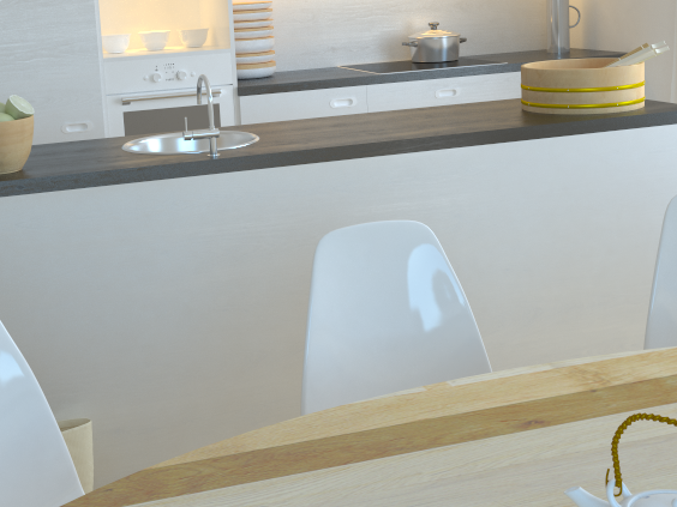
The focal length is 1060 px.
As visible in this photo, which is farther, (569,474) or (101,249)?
(101,249)

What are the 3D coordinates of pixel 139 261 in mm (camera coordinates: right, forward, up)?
(-520, 2770, -23)

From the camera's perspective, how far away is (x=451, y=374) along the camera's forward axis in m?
2.26

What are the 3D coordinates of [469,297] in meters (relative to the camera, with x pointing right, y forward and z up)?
(0.38, 3.14, -0.12)

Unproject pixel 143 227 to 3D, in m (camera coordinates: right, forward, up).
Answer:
(-0.51, 2.75, 0.07)

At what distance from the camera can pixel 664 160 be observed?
3262mm

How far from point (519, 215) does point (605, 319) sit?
0.45 metres

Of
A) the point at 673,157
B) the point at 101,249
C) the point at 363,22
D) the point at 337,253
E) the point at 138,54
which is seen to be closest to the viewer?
the point at 337,253

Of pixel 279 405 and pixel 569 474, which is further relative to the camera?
pixel 279 405

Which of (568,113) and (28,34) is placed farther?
(28,34)

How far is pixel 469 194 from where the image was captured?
10.0 feet

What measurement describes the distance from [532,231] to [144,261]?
1140mm

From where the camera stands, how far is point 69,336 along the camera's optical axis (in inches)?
108

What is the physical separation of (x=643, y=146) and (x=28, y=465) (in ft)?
6.87

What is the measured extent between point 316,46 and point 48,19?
4.95 feet

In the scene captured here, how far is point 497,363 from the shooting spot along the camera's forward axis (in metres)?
3.22

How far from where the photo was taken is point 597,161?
318 centimetres

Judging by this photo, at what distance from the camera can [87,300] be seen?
2.74m

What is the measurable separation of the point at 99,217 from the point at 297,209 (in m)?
0.54

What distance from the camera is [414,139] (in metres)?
2.96

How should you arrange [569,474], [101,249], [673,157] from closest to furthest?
[569,474] < [101,249] < [673,157]

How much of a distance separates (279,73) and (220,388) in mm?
2537

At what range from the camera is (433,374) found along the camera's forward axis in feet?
7.39
